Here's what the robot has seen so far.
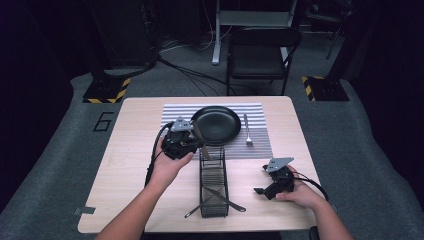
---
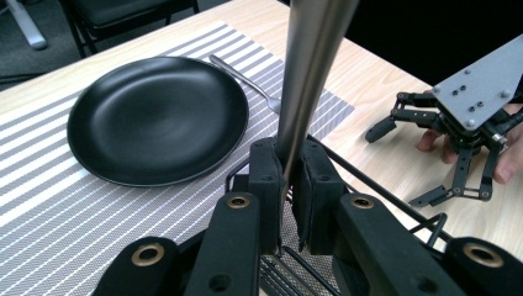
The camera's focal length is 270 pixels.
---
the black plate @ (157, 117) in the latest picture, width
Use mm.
206
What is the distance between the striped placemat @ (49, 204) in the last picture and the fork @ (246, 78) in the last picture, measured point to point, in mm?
284
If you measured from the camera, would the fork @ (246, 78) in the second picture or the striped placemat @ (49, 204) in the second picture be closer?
striped placemat
